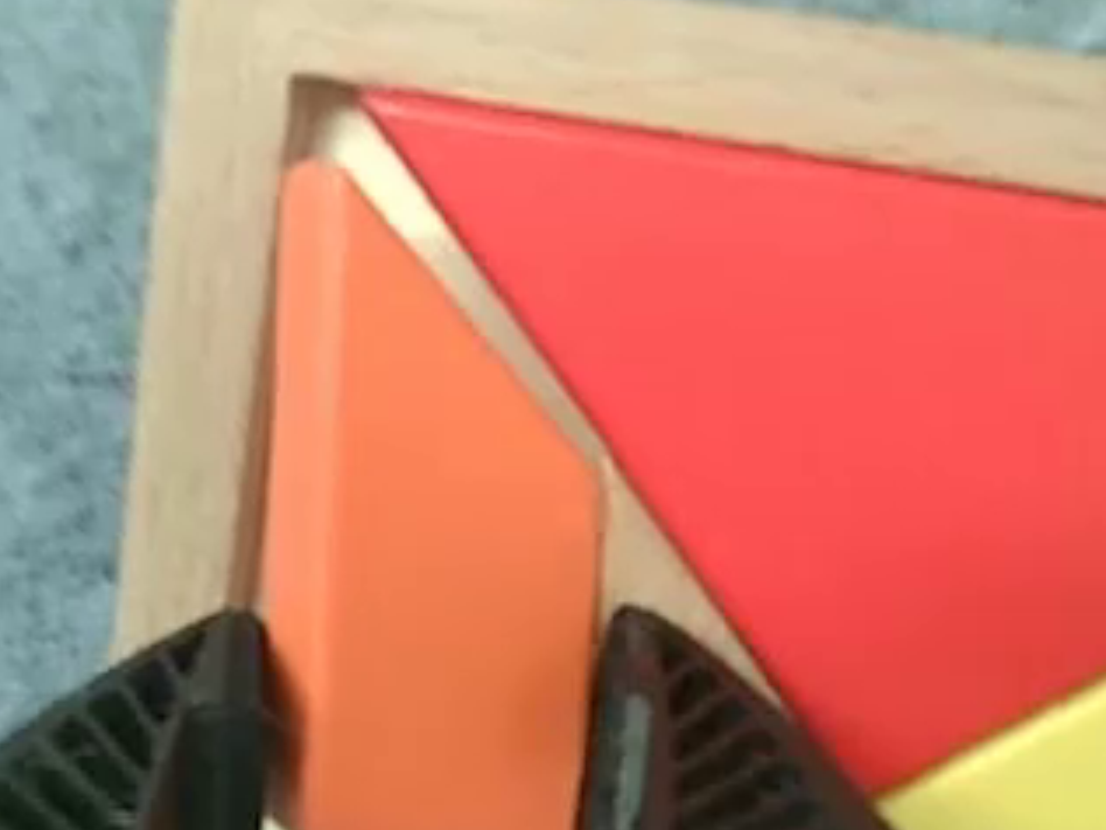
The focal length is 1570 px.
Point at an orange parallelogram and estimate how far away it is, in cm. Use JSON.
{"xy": [421, 537], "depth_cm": 11.6}
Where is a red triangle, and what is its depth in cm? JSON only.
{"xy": [859, 397], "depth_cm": 11.8}
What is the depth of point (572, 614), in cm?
12.3
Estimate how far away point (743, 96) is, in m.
0.116
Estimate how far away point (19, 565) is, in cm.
14.6
